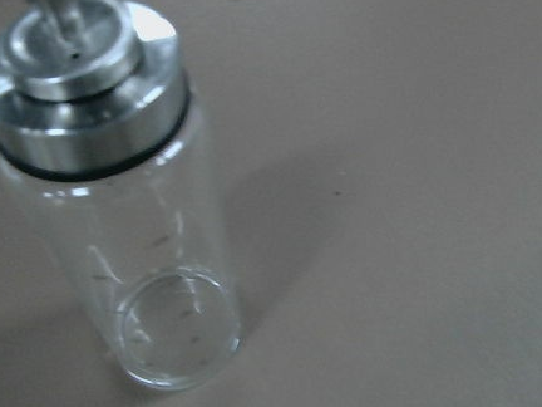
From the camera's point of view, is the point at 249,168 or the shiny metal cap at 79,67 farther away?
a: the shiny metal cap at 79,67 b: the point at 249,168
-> b
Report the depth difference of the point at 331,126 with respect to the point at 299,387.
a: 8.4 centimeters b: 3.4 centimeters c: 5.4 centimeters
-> a
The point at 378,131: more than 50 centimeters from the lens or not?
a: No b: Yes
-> a
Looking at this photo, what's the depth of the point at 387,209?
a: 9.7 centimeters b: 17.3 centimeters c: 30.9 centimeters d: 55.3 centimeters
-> c
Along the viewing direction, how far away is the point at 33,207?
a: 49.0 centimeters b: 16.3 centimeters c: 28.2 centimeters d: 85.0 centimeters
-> b
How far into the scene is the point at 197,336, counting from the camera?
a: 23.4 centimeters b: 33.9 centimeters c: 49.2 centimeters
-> a
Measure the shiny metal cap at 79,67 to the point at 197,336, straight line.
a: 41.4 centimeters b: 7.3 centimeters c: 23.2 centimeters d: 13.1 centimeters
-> d
